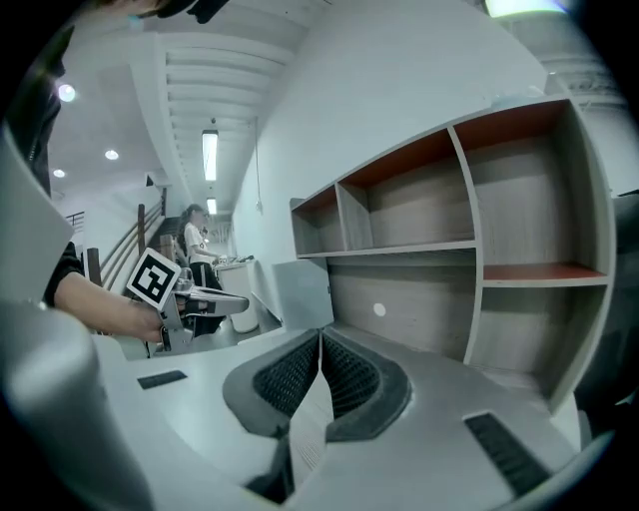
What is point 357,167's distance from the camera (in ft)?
1.145

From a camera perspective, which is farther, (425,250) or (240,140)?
(240,140)

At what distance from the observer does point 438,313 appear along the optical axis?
1.132 feet

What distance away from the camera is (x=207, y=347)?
118.8 centimetres

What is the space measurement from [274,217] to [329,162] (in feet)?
2.618

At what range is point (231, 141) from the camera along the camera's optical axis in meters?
1.794

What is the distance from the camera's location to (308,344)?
9.4cm

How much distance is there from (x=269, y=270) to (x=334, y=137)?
141.3cm

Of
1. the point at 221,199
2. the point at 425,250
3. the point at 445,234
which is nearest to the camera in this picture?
the point at 425,250

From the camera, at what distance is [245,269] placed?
1576 mm

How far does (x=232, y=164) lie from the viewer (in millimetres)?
2340

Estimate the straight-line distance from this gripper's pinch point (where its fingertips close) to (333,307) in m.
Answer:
0.664

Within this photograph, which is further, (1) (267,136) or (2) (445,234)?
(1) (267,136)

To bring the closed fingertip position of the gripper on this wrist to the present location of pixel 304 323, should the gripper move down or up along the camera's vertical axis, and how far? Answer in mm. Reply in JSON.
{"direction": "down", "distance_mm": 244}

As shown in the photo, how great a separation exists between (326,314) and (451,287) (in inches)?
20.55

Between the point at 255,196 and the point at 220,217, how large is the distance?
2883mm

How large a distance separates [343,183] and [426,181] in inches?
9.23

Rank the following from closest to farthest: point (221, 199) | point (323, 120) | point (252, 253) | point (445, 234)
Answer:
point (445, 234) → point (323, 120) → point (252, 253) → point (221, 199)

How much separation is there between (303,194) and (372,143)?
0.496m

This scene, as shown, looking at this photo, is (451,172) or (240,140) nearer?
(451,172)

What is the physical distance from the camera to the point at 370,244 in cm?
49.0

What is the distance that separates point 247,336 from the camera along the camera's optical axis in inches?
56.13

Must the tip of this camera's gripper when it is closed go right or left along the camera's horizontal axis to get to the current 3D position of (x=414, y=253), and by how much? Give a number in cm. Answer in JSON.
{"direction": "right", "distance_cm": 26.7}

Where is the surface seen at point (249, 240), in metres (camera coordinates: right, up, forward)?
(-1.146, 0.244, 2.296)

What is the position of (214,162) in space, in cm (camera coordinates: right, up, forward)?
(-154.8, 136.1, 173.3)

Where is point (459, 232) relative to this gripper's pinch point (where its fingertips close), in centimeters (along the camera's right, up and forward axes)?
(34.5, 10.9, 18.0)

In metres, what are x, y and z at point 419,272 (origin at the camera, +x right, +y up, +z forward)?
(0.285, -0.051, 0.385)
